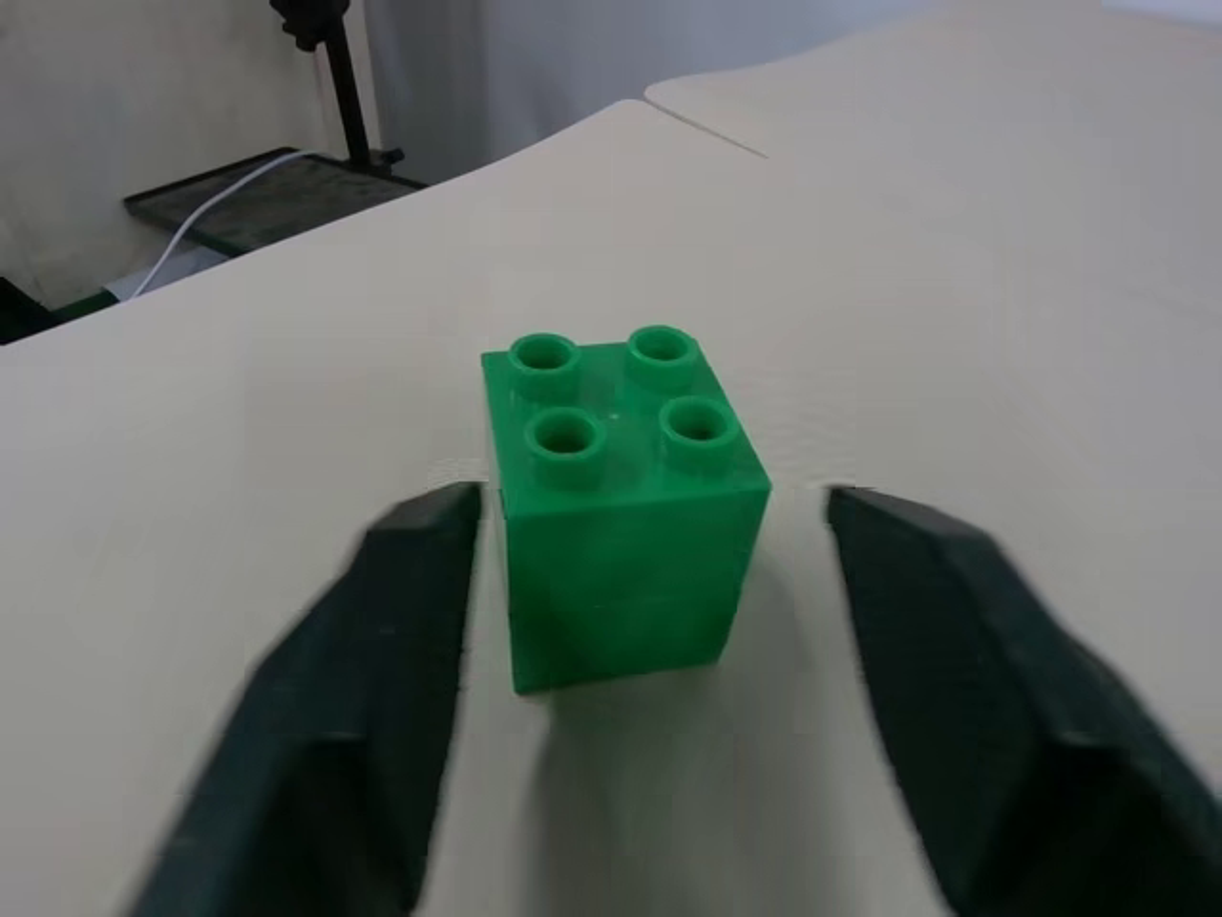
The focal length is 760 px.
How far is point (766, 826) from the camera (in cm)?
10.4
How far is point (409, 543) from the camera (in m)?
0.08
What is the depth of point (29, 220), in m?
0.86
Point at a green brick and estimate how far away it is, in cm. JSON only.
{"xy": [634, 482], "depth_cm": 9.6}
